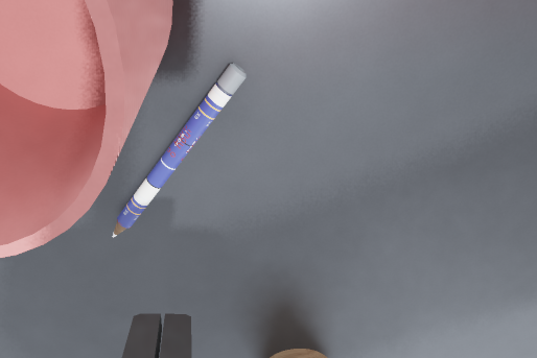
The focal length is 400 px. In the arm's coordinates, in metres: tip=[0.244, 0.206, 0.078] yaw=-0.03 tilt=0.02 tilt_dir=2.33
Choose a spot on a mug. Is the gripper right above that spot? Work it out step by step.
Mug: pixel (5, 101)
Going straight down, the gripper lands at: (184, 166)
Error right in the image ≈ -0.061 m
Error up in the image ≈ 0.030 m
Image right, in the arm's axes = (cos(yaw), sin(yaw)) = (cos(-0.03), sin(-0.03)) = (1.000, -0.030)
Image up, in the arm's axes = (-sin(yaw), cos(yaw)) = (0.030, 1.000)
Move = error right × image right + error up × image up = -0.061 × (1.000, -0.030) + 0.030 × (0.030, 1.000) = (-0.060, 0.032) m
Target = tip + move = (0.244, 0.206) + (-0.060, 0.032) = (0.184, 0.238) m
Distance to move = √((-0.060)² + 0.032²) = 0.068 m
Lined up (within 0.02 m)? 0.068 ≥ 0.02, so no
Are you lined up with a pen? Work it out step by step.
Pen: pixel (182, 145)
Going straight down, the gripper lands at: (184, 166)
Error right in the image ≈ 0.001 m
Error up in the image ≈ 0.013 m
Image right, in the arm's axes = (cos(yaw), sin(yaw)) = (cos(-0.03), sin(-0.03)) = (1.000, -0.030)
Image up, in the arm's axes = (-sin(yaw), cos(yaw)) = (0.030, 1.000)
Move = error right × image right + error up × image up = 0.001 × (1.000, -0.030) + 0.013 × (0.030, 1.000) = (0.001, 0.013) m
Target = tip + move = (0.244, 0.206) + (0.001, 0.013) = (0.245, 0.219) m
Distance to move = √(0.001² + 0.013²) = 0.013 m
Lined up (within 0.02 m)? 0.013 < 0.02, so yes
